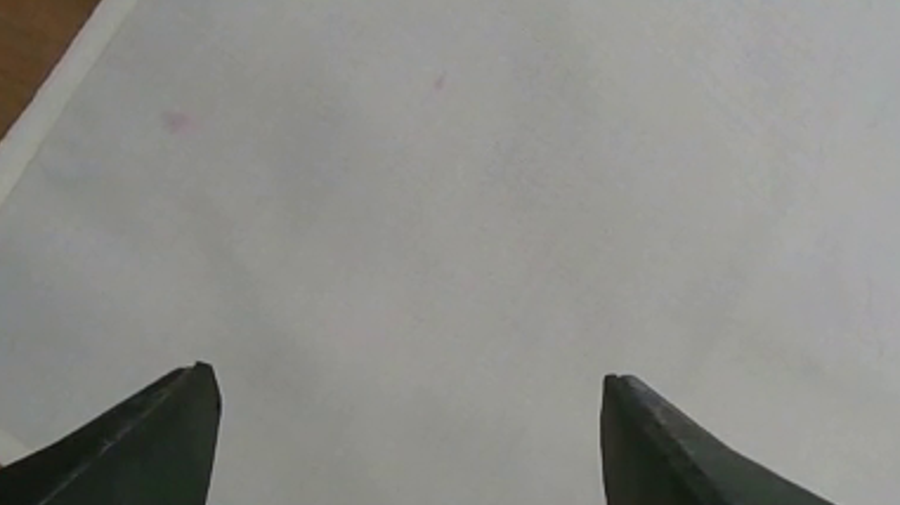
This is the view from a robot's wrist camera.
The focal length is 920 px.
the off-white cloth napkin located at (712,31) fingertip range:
0.24 m
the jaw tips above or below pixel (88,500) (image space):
above
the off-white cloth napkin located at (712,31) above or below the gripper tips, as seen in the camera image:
above
